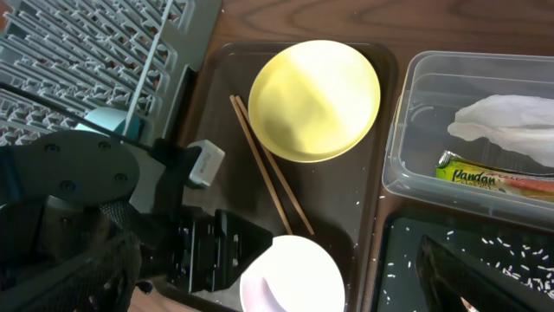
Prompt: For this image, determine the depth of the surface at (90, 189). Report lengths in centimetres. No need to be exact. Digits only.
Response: 16

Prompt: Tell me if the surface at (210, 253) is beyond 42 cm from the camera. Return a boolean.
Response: false

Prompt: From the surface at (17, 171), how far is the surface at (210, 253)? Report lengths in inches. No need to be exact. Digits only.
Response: 5

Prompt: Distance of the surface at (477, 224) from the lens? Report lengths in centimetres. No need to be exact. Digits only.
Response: 31

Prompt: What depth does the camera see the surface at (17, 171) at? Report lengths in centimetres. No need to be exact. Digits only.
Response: 14

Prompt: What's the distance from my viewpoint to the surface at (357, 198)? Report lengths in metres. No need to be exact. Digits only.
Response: 0.36

